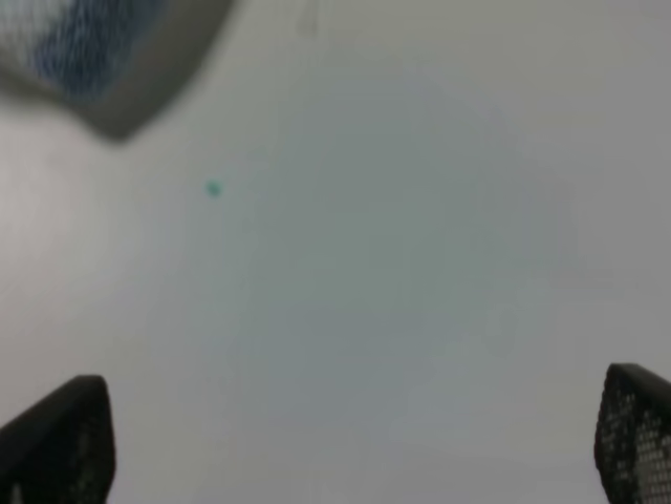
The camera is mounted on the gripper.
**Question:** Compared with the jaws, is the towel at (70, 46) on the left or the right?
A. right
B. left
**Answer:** B

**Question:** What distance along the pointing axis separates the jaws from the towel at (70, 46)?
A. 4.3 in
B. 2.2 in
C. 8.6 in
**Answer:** C

